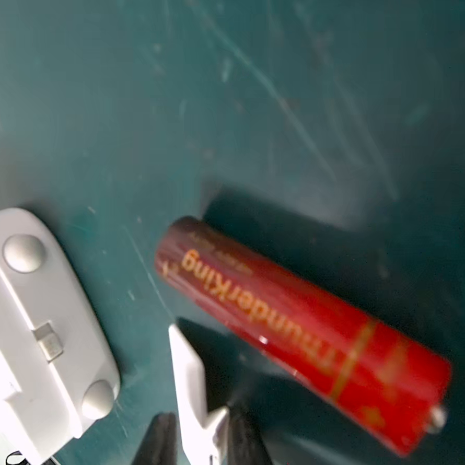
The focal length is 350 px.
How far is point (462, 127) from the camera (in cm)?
4.3
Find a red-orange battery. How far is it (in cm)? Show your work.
Pixel: (380, 375)
Endpoints: (278, 363), (329, 293)
Span in the image = sqrt((329 - 278)^2 + (363 - 293)^2) = 87 px
Real span: about 1.3 cm
Distance = focal length * real span / span in the image = 350 * 1.3 / 87 = 5.2 cm
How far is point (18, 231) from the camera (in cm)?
12.8
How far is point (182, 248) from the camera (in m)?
0.066
